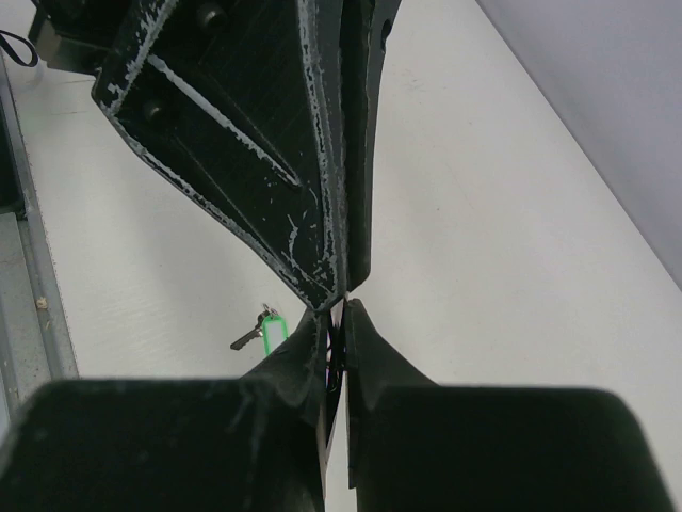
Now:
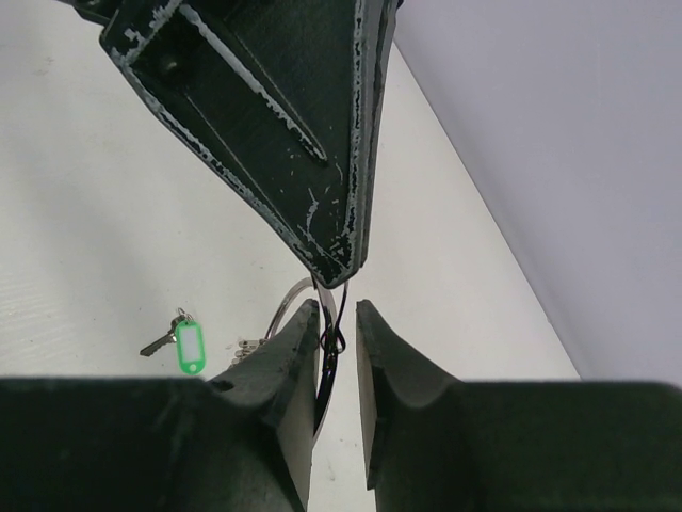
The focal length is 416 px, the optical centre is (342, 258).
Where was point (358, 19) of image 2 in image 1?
moved
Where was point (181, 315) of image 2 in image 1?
[266, 310]
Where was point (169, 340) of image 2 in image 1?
[256, 335]
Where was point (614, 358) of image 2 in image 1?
out of view
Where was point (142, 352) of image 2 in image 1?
[232, 346]
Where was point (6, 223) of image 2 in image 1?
[117, 233]
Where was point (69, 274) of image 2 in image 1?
[168, 276]
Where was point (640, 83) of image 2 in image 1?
out of view
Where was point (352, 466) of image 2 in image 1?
hidden
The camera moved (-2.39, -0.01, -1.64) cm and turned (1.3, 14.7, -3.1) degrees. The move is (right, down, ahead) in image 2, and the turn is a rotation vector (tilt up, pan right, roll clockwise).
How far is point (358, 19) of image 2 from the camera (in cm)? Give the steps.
In image 1: it moved, so can't triangulate
Depth: about 9.1 cm
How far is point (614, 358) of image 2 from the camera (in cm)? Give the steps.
In image 1: out of view, so can't triangulate
Depth: about 63.7 cm
